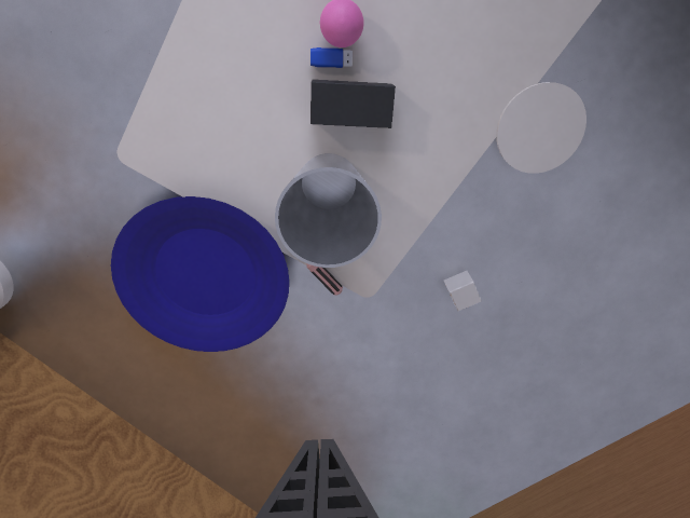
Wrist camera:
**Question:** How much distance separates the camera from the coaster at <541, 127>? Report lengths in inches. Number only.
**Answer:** 18.5

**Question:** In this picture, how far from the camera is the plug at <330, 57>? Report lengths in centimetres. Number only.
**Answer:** 42.9

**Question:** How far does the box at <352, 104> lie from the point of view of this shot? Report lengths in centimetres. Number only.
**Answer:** 42.7

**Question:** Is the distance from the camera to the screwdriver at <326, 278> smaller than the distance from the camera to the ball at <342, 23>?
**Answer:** Nope

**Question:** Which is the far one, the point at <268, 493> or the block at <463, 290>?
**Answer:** point at <268, 493>

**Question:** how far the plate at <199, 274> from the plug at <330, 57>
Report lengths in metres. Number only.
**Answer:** 0.281

